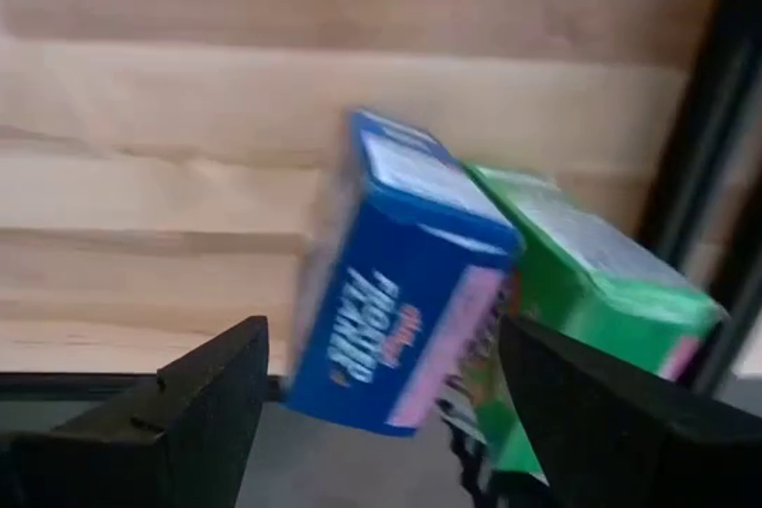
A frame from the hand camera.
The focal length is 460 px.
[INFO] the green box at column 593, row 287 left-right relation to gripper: right
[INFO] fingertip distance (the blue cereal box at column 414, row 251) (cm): 2.3
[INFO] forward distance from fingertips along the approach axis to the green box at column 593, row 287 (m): 0.013
